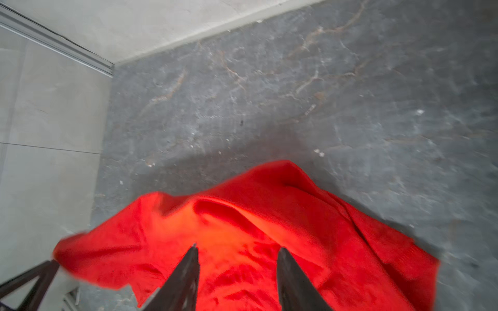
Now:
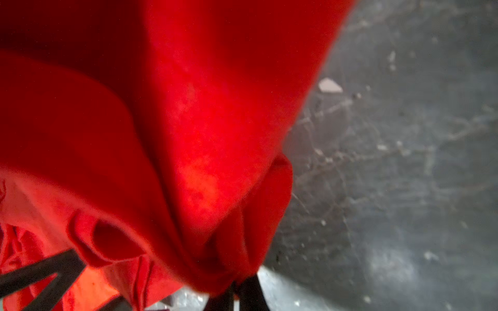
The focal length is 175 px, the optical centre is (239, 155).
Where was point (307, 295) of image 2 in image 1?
out of view
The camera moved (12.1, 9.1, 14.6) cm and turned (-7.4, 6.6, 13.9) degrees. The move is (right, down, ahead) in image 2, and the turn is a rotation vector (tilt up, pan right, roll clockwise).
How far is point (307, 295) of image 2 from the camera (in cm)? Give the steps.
Match in image 1: out of view, so can't triangulate
Depth ≈ 8.9 cm
